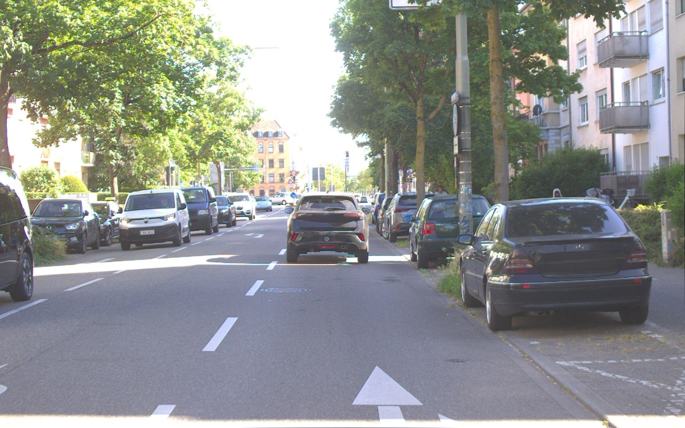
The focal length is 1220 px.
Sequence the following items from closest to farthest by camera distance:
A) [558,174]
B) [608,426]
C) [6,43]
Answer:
[608,426]
[6,43]
[558,174]

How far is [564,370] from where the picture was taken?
1039cm

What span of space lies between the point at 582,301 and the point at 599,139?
162 ft

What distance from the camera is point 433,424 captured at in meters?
8.09

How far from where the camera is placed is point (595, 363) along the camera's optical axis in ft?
35.2

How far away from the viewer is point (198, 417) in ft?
27.0

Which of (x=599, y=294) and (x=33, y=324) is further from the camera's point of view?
(x=33, y=324)

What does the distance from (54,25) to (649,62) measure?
89.0ft

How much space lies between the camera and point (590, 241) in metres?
12.3

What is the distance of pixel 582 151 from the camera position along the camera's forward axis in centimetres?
5411

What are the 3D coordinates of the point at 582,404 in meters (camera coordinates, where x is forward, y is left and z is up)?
(8.84, -1.75, -1.40)

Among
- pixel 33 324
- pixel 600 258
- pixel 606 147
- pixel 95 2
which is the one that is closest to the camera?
pixel 600 258

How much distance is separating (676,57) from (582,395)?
3942 cm

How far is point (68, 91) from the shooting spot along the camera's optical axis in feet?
103

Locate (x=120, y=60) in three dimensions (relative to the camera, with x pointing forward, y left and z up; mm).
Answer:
(34086, 6123, 4134)

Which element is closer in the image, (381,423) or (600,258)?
(381,423)

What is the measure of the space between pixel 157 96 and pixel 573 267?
31670 mm

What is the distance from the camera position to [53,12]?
29.5 metres

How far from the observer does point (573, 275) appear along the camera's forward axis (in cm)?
1232

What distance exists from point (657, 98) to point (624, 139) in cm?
589

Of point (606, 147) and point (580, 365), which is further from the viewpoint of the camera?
point (606, 147)

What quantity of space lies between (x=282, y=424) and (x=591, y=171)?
47663mm

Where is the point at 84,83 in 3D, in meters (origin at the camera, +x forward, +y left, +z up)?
(31.94, 6.69, 3.28)
